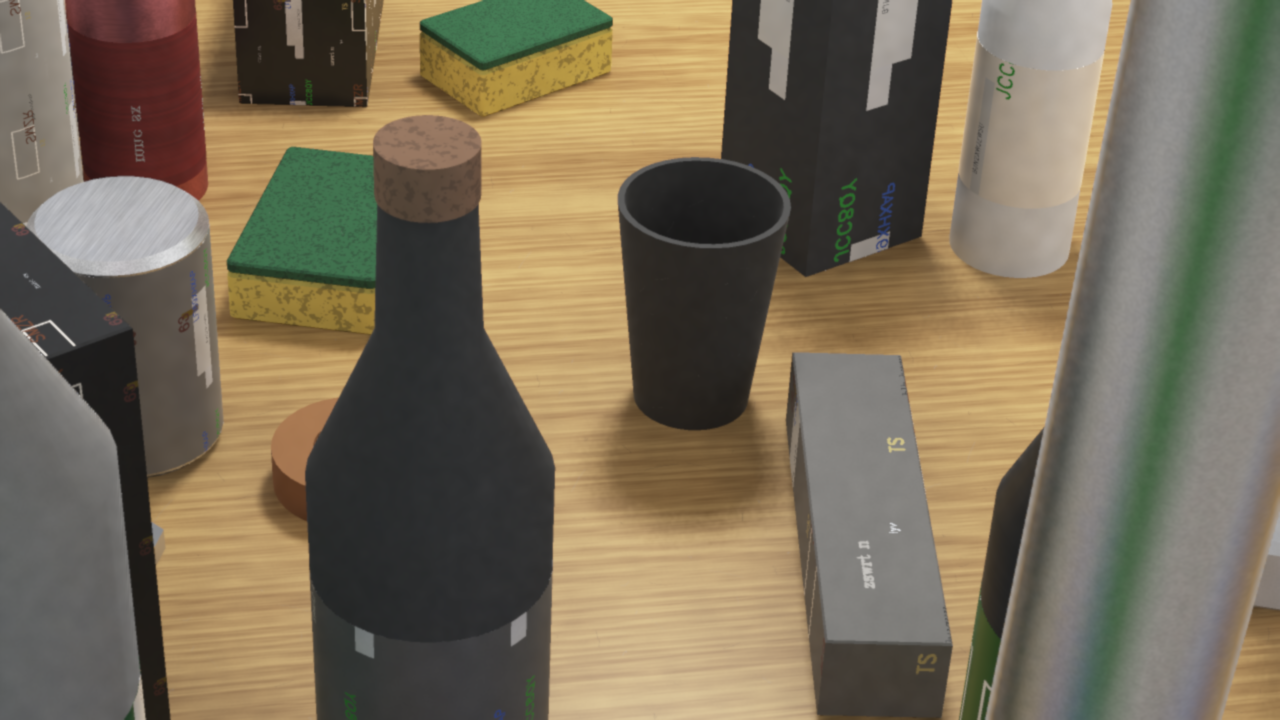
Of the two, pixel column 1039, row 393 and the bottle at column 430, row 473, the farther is pixel column 1039, row 393.
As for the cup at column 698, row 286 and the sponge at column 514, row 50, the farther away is the sponge.
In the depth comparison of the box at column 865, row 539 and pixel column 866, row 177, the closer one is the box at column 865, row 539.
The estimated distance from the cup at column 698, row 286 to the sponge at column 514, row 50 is 31.1 cm.
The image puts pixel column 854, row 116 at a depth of 112.5 cm.
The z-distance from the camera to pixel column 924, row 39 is 112.6 cm.
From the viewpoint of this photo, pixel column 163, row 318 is 97.0 cm away.
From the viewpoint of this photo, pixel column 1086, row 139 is 114.5 cm away.
